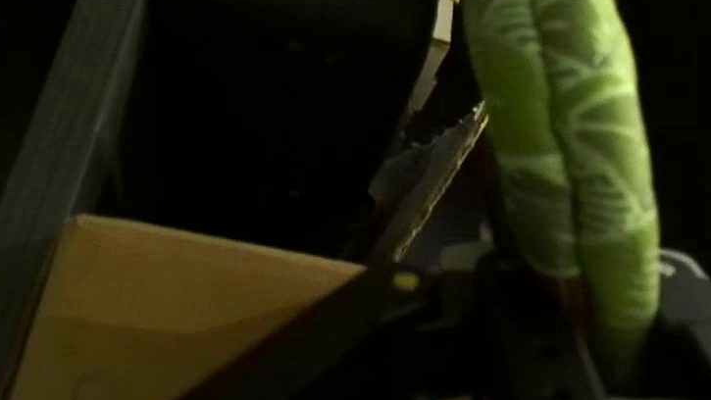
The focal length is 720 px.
How much distance separates the camera from the surface at <301, 363>?
Answer:
0.100 m
How much distance separates the camera from the surface at <664, 25>?
Answer:
0.565 m
How much distance separates the camera from the surface at <659, 178>?
Answer:
0.540 m
How much distance separates the camera from the surface at <396, 13>?
Answer:
0.323 m
How much distance separates the camera from the surface at <76, 182>?
Answer:
0.286 m
